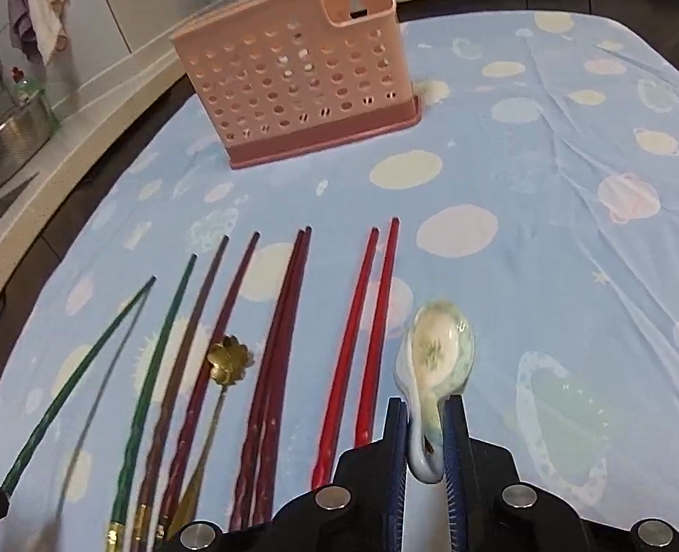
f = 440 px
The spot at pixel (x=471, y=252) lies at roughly 23.5 centimeters from the camera.
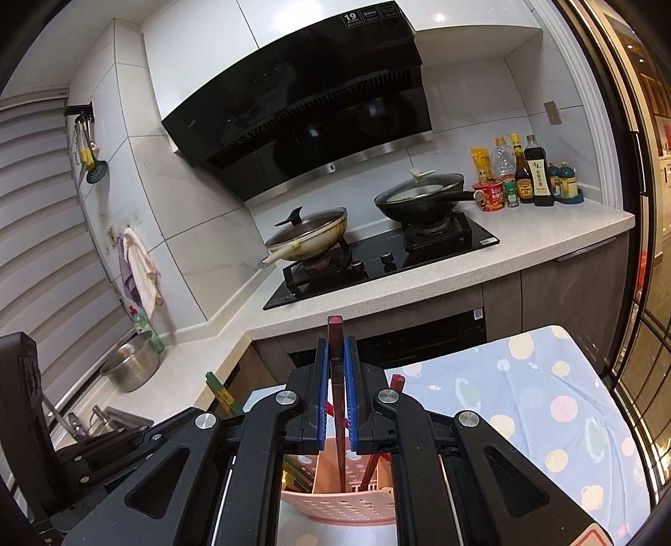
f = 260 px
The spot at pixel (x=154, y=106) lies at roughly 63.8 centimeters from the camera.
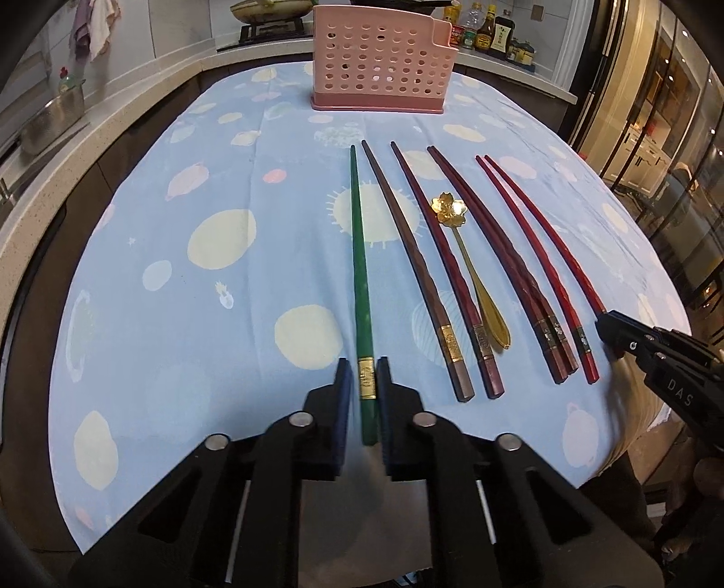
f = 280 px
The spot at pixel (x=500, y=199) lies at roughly 21.4 centimeters from the camera.
